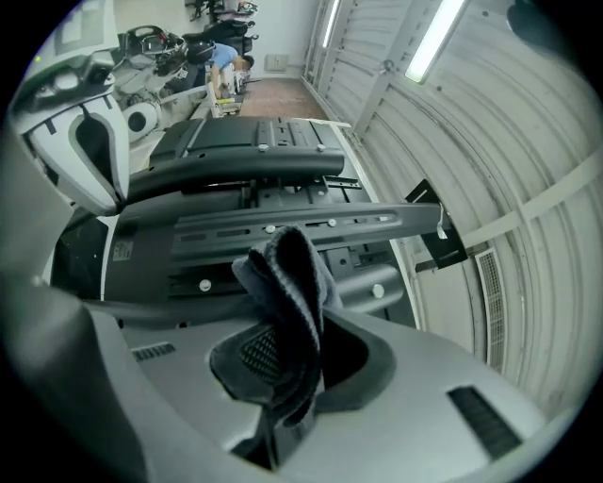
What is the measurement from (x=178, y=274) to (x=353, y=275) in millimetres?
257

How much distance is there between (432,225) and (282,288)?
0.35m

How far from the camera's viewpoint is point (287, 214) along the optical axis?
201 millimetres

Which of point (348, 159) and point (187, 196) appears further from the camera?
point (348, 159)

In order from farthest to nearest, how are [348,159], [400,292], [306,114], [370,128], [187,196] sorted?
[306,114] → [370,128] → [348,159] → [187,196] → [400,292]

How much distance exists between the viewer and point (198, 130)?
37.4 centimetres

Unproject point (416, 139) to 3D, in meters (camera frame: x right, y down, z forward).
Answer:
(1.180, -1.046, 1.082)

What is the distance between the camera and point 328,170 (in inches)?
8.73

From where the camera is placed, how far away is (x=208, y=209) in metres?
0.24

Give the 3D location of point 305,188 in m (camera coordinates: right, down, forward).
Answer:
(0.001, -0.084, 0.231)

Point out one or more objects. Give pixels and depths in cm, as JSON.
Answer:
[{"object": "folded cloth", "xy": [287, 282], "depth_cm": 7.5}]

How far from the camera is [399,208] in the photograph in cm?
24.6

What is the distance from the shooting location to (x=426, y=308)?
94.3 centimetres

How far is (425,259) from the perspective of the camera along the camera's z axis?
1.13m

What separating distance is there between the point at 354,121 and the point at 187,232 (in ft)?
8.65

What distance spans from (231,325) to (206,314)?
0.17 meters

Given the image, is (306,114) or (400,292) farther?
(306,114)

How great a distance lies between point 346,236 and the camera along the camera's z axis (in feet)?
0.66
